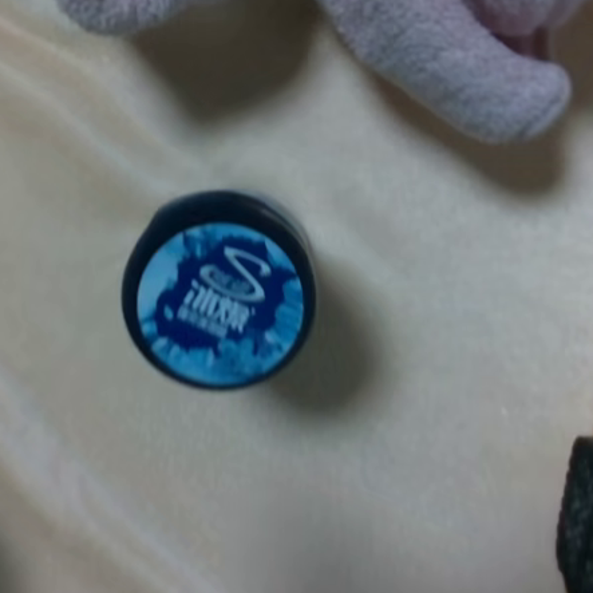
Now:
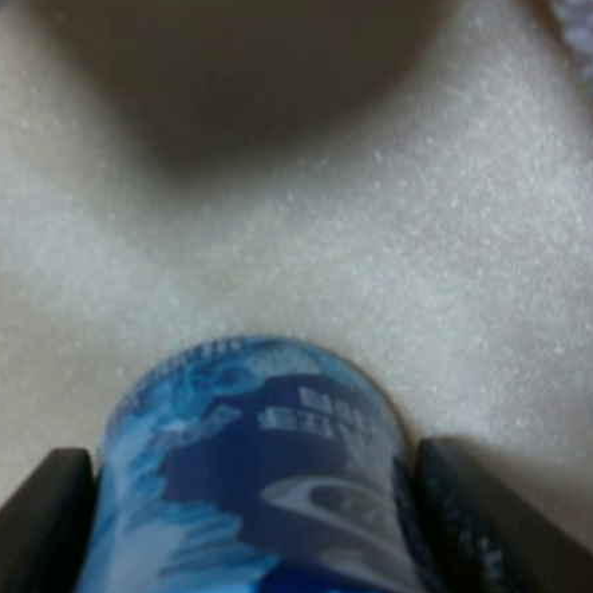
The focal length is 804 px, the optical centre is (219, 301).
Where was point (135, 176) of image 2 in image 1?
[184, 119]
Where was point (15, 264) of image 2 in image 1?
[127, 164]
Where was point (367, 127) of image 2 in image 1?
[284, 93]
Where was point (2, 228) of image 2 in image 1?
[122, 147]
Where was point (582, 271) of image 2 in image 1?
[379, 152]
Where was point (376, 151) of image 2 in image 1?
[289, 103]
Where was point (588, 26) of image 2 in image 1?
[342, 23]
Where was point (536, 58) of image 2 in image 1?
[350, 62]
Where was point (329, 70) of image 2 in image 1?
[267, 70]
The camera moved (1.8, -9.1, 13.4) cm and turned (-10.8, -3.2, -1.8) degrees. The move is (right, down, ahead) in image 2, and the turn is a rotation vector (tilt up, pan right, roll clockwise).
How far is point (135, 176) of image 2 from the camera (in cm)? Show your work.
In image 1: (184, 119)
Lens distortion: small
Corrected for the turn = (184, 119) rotated by (10.8, 3.2, 1.8) degrees = (237, -50)
Disparity in y = -50 − 176 = -226 px
Pixels from centre = -50 − 301 = -351 px
Depth = (focal length × move down − pixels from centre × move ahead) / disparity = (804 × (-9.1) − (-351) × 13.4) / (-226) = (-7316.4 − (-4703.4)) / (-226) = -2613 / (-226) = 11.6 cm
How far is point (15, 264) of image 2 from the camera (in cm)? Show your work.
In image 1: (127, 164)
Lens distortion: small
Corrected for the turn = (127, 164) rotated by (10.8, 3.2, 1.8) degrees = (176, 0)
Disparity in y = 0 − 264 = -264 px
Pixels from centre = 0 − 301 = -301 px
Depth = (focal length × move down − pixels from centre × move ahead) / disparity = (804 × (-9.1) − (-301) × 13.4) / (-264) = (-7316.4 − (-4033.4)) / (-264) = -3283 / (-264) = 12.4 cm
